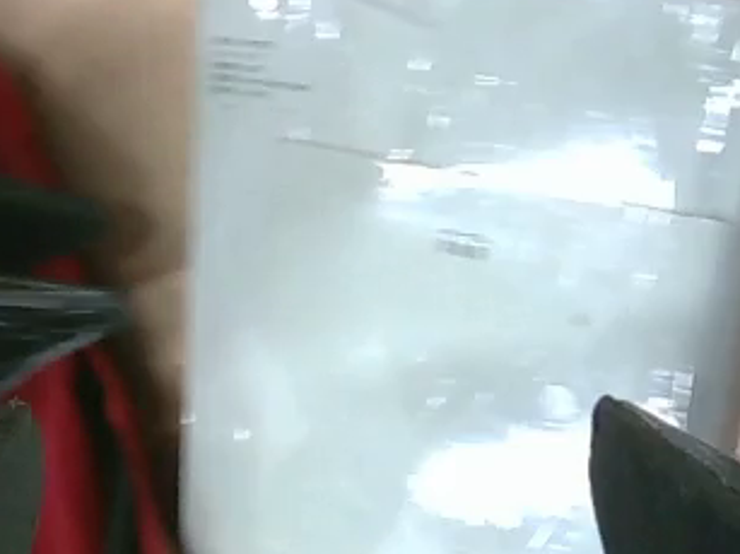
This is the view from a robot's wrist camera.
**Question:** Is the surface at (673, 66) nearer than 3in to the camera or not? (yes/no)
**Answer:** no

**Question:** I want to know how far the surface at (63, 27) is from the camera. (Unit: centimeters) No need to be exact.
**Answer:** The surface at (63, 27) is at a depth of 32cm.

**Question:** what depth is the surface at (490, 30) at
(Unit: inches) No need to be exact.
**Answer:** Along the camera's viewing axis, the surface at (490, 30) is 8in out.

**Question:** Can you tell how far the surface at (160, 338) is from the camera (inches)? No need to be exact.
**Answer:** The range from the camera to the surface at (160, 338) is 12in.

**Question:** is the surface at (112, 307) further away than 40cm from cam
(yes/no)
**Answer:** no

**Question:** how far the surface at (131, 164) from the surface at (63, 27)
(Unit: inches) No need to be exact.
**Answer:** The surface at (63, 27) lies at a distance from the surface at (131, 164) of about 2in.

